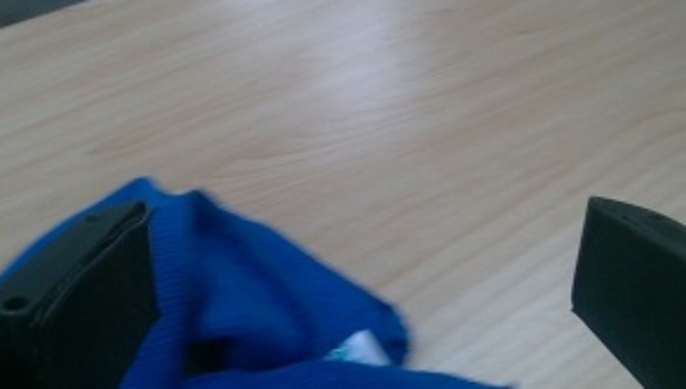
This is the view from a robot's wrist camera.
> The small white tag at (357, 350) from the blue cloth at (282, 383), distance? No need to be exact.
0.03 metres
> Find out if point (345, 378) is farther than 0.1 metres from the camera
Yes
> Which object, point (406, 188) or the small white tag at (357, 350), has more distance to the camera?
Point (406, 188)
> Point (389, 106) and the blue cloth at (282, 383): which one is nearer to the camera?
The blue cloth at (282, 383)
